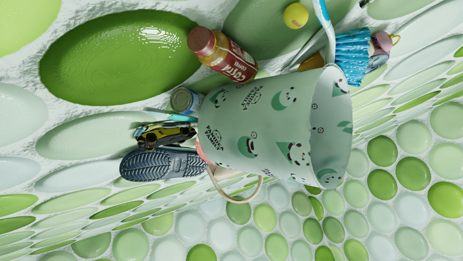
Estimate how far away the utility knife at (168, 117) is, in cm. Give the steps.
Edge pixels: (146, 113), (197, 119)
True size across the view ~ 12.3 cm
Size in the image = sqrt((197 - 146)**2 + (119 - 113)**2) = 51 px
Focal length ~ 330 px
Distance from the camera = focal length * true size / size in the image = 330 * 12.3 / 51 = 79.6 cm
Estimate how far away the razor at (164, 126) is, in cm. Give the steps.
Edge pixels: (133, 134), (196, 122)
True size across the view ~ 15.7 cm
Size in the image = sqrt((196 - 133)**2 + (134 - 122)**2) = 64 px
Distance from the camera = focal length * true size / size in the image = 330 * 15.7 / 64 = 81.0 cm
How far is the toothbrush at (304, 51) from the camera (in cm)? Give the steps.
Edge pixels: (324, 29), (281, 73)
True size across the view ~ 13.1 cm
Size in the image = sqrt((324 - 281)**2 + (73 - 29)**2) = 62 px
Distance from the camera = focal length * true size / size in the image = 330 * 13.1 / 62 = 69.7 cm
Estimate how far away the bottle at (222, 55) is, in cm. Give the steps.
Edge pixels: (190, 31), (253, 79)
True size across the view ~ 13.4 cm
Size in the image = sqrt((253 - 190)**2 + (79 - 31)**2) = 79 px
Distance from the camera = focal length * true size / size in the image = 330 * 13.4 / 79 = 56.0 cm
